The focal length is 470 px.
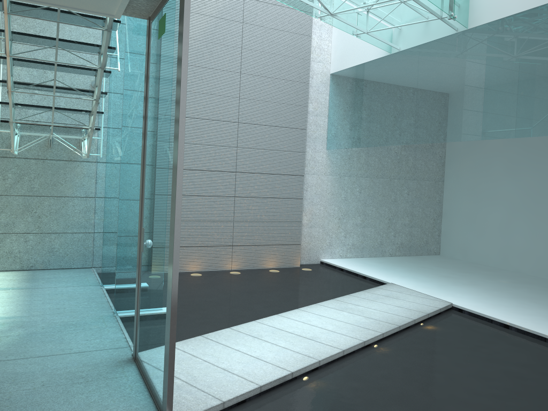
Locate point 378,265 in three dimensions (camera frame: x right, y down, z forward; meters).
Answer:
(1.44, 1.05, 6.55)

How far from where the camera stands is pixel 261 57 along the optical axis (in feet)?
19.9

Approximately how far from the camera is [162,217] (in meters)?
2.34

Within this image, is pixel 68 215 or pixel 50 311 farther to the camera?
pixel 68 215

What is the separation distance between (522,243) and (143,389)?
5721mm

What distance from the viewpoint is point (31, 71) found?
508 centimetres

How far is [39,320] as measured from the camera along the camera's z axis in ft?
11.4

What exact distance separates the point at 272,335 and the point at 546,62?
3.06m

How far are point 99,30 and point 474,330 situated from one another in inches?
193

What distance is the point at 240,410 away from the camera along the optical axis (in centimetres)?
241

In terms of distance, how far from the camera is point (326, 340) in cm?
336

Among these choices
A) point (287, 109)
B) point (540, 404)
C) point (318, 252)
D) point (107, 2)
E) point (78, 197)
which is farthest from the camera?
point (318, 252)

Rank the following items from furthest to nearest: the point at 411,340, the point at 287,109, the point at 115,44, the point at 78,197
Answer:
the point at 287,109, the point at 78,197, the point at 115,44, the point at 411,340

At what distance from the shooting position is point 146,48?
2.82m

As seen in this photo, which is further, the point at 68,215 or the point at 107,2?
the point at 68,215

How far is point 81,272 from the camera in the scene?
5.20 m

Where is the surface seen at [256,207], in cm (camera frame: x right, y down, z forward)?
(-22, 24, 612)

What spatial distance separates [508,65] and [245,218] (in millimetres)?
3403

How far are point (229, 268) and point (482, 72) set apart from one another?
3.63 m

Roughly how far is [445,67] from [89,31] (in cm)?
387

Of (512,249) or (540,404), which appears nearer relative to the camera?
(540,404)

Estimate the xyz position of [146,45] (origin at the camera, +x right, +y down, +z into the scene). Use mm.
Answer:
(-763, -857, 2836)

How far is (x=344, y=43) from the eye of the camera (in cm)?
643
